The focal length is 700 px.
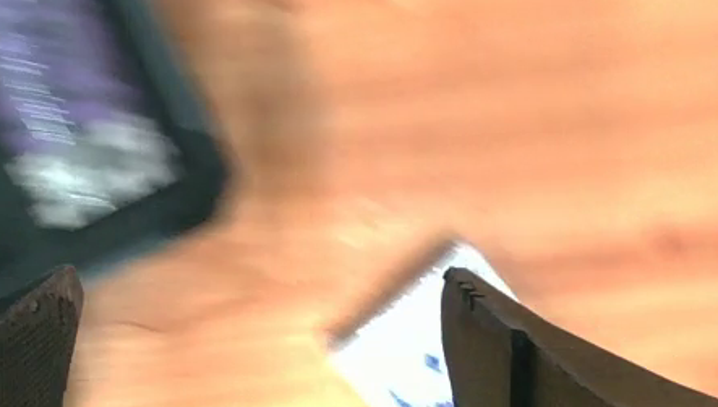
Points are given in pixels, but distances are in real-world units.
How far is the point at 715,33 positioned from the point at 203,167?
0.685ft

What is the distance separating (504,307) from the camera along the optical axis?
0.396 ft

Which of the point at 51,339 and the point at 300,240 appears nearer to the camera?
the point at 51,339

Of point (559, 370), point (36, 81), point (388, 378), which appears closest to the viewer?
point (559, 370)

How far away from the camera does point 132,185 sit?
0.649 feet

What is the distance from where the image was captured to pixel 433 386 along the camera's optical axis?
25.6 centimetres

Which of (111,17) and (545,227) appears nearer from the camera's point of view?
(111,17)

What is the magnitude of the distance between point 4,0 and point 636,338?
0.257m

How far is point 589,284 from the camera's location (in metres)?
0.283

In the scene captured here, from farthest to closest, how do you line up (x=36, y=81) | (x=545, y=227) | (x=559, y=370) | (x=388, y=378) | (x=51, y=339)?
(x=545, y=227) → (x=388, y=378) → (x=36, y=81) → (x=51, y=339) → (x=559, y=370)

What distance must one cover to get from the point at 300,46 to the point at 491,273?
0.112 meters

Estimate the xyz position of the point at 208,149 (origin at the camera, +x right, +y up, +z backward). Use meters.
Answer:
(-0.046, 0.016, -0.209)

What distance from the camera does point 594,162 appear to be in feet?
0.919

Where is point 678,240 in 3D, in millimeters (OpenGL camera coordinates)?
(125, -15, -288)

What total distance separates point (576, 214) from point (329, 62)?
0.113 meters

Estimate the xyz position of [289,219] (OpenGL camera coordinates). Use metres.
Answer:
(-0.027, -0.006, -0.261)

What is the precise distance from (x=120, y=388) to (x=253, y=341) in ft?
0.173

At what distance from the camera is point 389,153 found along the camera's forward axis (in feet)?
0.871

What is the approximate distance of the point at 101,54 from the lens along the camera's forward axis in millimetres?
197

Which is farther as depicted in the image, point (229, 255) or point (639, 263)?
point (639, 263)

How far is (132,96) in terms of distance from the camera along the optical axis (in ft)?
0.654

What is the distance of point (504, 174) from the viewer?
27.4 centimetres

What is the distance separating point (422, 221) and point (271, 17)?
0.312ft
